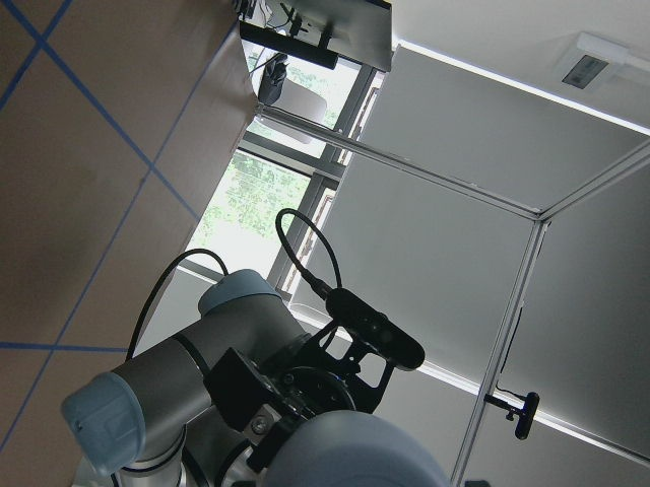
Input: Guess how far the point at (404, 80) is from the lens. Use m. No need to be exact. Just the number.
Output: 2.81
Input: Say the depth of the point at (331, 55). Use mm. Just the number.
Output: 1128
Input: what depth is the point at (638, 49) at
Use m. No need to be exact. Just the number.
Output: 2.20
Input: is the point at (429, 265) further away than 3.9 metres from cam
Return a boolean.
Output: False
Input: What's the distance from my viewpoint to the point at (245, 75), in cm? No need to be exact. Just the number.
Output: 125
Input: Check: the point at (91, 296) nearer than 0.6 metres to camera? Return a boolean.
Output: False
